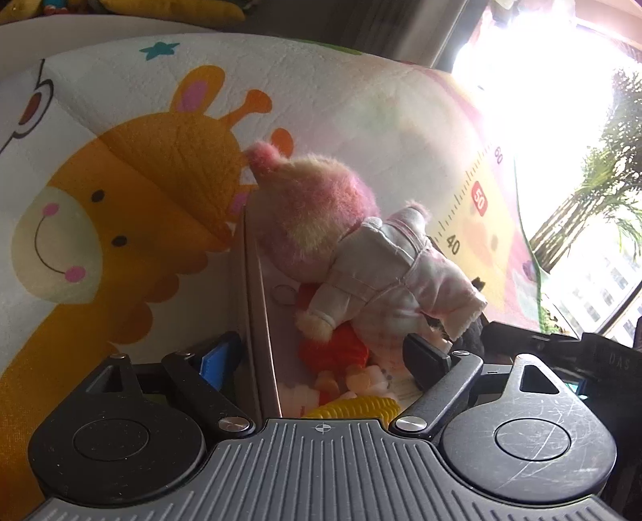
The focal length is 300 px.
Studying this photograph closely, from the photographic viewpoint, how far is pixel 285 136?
264 mm

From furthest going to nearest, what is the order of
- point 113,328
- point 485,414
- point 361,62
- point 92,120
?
point 361,62 → point 92,120 → point 113,328 → point 485,414

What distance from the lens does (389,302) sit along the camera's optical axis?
0.528 feet

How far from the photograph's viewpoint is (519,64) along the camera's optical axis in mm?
1513

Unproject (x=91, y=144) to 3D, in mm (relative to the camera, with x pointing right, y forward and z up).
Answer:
(-229, 212, 119)

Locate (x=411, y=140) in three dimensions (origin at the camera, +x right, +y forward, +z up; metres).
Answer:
(0.105, 0.326, 0.148)

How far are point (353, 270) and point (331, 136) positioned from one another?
17.8cm

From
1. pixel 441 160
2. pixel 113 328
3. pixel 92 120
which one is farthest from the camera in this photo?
pixel 441 160

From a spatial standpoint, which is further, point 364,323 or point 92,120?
point 92,120

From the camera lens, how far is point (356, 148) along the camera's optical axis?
0.294 meters

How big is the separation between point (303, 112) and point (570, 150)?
2359 mm

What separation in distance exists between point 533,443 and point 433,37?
736mm

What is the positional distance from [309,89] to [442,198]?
0.213 m

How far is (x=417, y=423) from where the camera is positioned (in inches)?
2.48

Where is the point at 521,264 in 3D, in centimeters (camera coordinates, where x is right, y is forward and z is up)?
(36.7, 47.2, 0.0)

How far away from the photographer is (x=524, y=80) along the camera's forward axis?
159.0cm

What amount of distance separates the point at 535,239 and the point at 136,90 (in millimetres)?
1964

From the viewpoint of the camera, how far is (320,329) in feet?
0.528

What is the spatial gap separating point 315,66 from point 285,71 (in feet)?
0.132

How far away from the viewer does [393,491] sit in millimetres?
41

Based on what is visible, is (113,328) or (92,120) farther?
(92,120)

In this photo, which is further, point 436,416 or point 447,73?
point 447,73

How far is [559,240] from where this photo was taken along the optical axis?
53.82 inches
